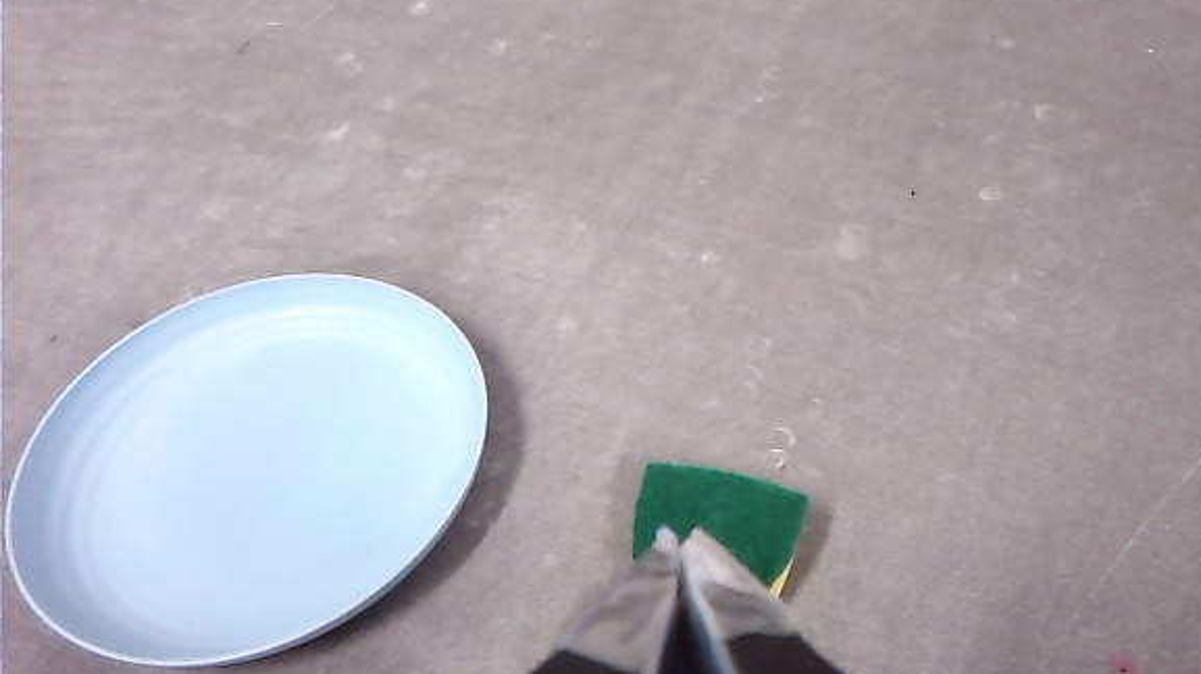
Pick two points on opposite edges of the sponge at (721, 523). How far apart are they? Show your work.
Physical size: about 6.5 cm
Edge pixels: (637, 502), (796, 542)
Size in the image = sqrt((796 - 637)^2 + (542 - 502)^2) = 164 px
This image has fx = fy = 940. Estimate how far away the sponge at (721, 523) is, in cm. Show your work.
Depth = focal length * physical size / size in the image = 940 * 6.5 / 164 = 37.3 cm
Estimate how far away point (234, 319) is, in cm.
46.9
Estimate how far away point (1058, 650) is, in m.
0.360
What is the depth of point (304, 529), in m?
0.401
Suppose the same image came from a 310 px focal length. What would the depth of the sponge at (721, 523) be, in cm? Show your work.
Depth = focal length * physical size / size in the image = 310 * 6.5 / 164 = 12.3 cm
